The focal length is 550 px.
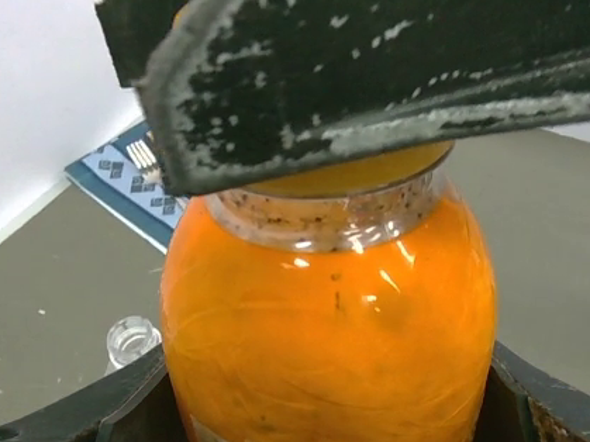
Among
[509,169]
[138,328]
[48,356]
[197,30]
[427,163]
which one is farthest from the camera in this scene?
[509,169]

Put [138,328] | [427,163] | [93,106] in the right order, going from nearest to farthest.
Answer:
[427,163] → [138,328] → [93,106]

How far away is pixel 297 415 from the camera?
0.080m

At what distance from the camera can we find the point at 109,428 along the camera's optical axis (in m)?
0.078

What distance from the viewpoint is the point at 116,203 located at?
0.695 m

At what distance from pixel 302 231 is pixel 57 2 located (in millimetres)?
704

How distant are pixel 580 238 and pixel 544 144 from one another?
0.556 feet

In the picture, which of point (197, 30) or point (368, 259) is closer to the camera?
point (197, 30)

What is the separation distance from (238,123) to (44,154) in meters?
0.733

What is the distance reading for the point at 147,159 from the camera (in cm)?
74.0

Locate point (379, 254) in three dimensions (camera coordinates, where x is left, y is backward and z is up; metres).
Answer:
(-0.012, -0.077, -0.005)

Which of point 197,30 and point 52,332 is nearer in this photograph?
point 197,30

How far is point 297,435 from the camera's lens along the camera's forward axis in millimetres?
81

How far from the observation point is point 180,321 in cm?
8.7

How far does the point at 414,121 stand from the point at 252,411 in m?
0.050

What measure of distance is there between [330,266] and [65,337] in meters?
0.557

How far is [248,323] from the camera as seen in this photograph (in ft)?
0.258

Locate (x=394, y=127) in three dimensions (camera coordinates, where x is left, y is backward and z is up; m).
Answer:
(-0.010, -0.057, 0.010)

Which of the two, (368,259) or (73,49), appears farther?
(73,49)

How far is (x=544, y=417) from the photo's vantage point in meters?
0.079

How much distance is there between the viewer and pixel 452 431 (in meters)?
0.088

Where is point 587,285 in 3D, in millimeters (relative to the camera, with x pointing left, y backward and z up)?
(-313, -564, -68)

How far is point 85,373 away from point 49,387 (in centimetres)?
3.4
